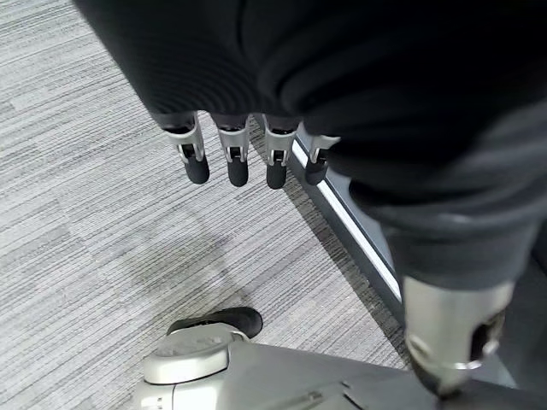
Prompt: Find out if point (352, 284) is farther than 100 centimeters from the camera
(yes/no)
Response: No

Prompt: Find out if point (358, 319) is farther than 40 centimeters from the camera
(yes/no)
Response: Yes

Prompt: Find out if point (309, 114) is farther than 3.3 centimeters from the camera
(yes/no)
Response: Yes

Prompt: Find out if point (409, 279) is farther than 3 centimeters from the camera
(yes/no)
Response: Yes

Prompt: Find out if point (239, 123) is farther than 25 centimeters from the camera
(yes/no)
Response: No

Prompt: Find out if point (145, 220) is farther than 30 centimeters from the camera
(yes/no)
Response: Yes

